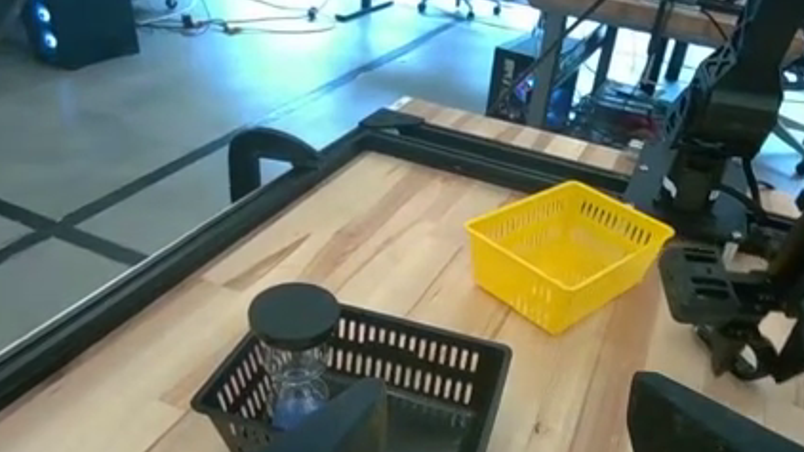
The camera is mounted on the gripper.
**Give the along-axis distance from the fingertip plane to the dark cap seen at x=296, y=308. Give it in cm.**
Around 19.9 cm.

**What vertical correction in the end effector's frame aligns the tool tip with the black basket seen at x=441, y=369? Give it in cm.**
Down: 12.7 cm.

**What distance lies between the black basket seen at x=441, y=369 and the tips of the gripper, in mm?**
Around 291 mm.

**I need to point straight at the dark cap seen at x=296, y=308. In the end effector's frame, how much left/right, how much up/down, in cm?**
Left: 9.5 cm and down: 6.1 cm.

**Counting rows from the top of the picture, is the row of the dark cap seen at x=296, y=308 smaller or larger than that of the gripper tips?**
Smaller.

